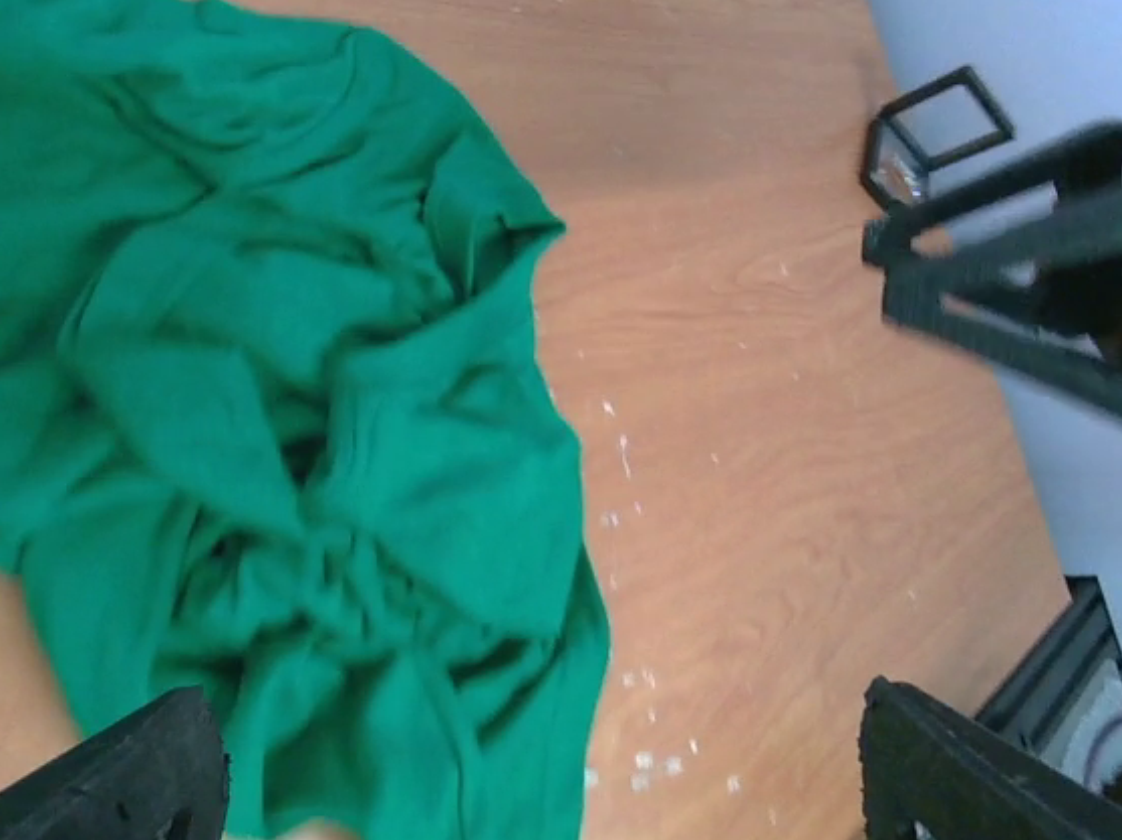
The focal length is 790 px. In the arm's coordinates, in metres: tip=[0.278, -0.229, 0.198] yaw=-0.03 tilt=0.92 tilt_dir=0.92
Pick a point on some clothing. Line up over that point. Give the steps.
Clothing: at (218, 385)
Spot straight below the gripper: (171, 692)
Gap right in the picture ≈ -0.005 m, ignoring height (the point only appears right of the landing spot because of the viewpoint)
Gap up in the picture ≈ 0.088 m
Picture right, in the arm's axes = (cos(yaw), sin(yaw)) = (cos(-0.03), sin(-0.03)) = (1.000, -0.030)
Picture up, in the arm's axes = (-sin(yaw), cos(yaw)) = (0.030, 1.000)
Move = gap right × picture right + gap up × picture up = -0.005 × (1.000, -0.030) + 0.088 × (0.030, 1.000) = (-0.002, 0.088) m
New position = tip + move = (0.278, -0.229) + (-0.002, 0.088) = (0.276, -0.141) m
Length of the move = √((-0.002)² + 0.088²) = 0.088 m
Already lined up (within 0.02 m)? 0.088 ≥ 0.02, so no
